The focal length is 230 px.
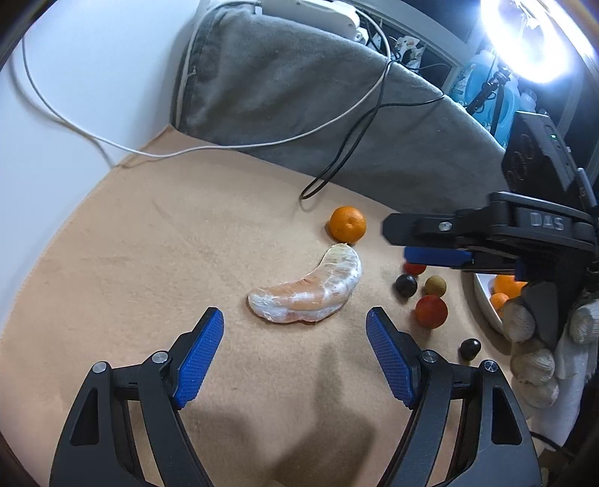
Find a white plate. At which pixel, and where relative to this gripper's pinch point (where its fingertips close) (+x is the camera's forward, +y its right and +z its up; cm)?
[485,300], offset (7.7, 23.6, -2.9)

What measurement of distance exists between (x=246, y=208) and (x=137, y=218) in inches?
3.92

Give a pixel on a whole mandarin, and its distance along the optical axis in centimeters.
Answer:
(347, 224), 21.1 centimeters

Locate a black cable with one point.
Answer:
(337, 169)

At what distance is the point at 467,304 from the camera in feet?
0.768

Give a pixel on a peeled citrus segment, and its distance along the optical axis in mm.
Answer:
(311, 290), 146 mm

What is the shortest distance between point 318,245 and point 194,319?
0.126 meters

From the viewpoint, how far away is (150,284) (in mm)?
128

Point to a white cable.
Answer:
(75, 127)

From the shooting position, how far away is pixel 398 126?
0.233 metres

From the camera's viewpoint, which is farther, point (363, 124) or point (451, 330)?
point (363, 124)

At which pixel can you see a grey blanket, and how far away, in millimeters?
(300, 94), 224 millimeters

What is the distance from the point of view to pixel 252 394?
0.350ft

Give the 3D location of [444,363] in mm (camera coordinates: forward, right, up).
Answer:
(64, 55, -42)

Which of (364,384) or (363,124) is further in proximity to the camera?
(363,124)

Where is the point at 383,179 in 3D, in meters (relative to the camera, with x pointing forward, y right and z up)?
(0.287, 0.121, 0.094)

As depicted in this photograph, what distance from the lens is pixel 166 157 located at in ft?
0.729

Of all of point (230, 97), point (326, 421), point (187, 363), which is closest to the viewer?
point (187, 363)

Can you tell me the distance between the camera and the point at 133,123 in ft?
0.571

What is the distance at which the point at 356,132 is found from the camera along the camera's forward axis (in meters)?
0.251

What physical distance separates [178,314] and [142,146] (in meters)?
0.216

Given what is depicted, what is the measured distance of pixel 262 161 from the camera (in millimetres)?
282

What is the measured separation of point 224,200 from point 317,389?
0.175m
